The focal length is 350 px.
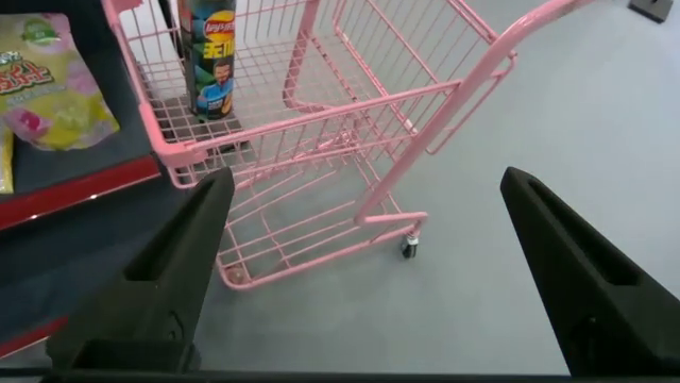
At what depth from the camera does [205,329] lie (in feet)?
3.131

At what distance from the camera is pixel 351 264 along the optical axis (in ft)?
3.636

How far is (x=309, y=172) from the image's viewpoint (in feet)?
3.945

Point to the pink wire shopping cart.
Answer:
(318,117)

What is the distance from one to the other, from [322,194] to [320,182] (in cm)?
4.3

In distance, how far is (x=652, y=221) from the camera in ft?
4.609

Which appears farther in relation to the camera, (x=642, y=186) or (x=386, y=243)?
(x=642, y=186)

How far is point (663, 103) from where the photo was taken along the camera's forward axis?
178.3 cm

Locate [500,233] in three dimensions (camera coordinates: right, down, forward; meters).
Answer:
(0.579, 0.143, 1.259)

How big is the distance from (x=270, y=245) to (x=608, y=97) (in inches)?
70.74

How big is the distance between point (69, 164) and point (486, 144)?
4.459ft

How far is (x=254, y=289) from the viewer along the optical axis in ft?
3.344

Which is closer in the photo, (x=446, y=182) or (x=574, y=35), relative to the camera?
(x=446, y=182)

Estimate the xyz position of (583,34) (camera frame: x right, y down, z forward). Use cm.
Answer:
(137.0, -89.4, 196.4)

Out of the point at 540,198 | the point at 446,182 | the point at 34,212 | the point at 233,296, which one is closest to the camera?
the point at 540,198

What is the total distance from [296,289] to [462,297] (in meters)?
0.529

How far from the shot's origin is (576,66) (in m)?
1.811

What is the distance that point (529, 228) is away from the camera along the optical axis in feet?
0.336
